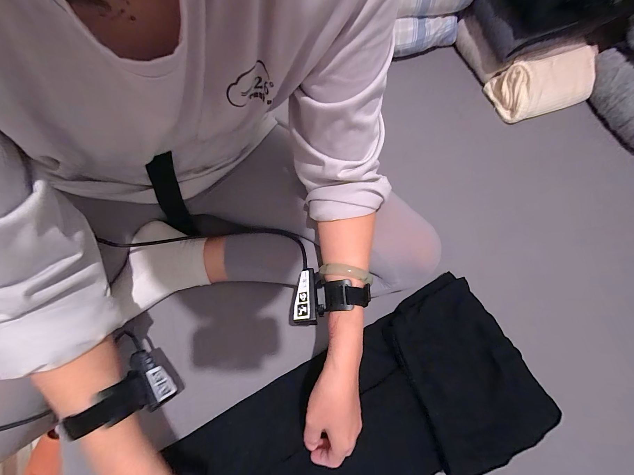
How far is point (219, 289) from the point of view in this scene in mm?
453

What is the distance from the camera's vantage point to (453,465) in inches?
13.70

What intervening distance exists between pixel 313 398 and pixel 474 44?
2.821 ft

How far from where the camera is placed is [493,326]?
1.451ft

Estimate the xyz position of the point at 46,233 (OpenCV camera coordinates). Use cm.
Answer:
(-23.3, -0.3, 23.0)

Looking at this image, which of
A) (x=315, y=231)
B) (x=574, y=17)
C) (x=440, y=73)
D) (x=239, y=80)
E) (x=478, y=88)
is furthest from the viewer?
(x=440, y=73)

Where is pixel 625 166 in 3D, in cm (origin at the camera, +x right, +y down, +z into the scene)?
(73.4, -16.9, 63.7)

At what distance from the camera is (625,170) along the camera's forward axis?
640 mm

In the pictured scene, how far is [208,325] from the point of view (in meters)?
0.423

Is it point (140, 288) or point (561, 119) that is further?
point (561, 119)

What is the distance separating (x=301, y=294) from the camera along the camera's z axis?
1.137 ft

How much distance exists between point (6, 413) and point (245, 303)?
33.0cm

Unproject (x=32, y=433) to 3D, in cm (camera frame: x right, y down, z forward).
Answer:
(-39.4, 27.1, 37.0)

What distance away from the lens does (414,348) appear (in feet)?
1.365

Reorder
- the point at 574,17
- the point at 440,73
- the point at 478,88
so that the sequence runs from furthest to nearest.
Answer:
the point at 440,73, the point at 478,88, the point at 574,17

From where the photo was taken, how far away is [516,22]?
567 mm

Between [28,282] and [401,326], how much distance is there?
0.446m

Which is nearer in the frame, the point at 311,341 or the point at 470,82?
the point at 311,341

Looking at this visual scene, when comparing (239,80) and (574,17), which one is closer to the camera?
(239,80)

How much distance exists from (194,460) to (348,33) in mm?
505

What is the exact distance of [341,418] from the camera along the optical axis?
28.8 cm

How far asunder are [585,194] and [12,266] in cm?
111.5

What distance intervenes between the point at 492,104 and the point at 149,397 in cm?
88.2
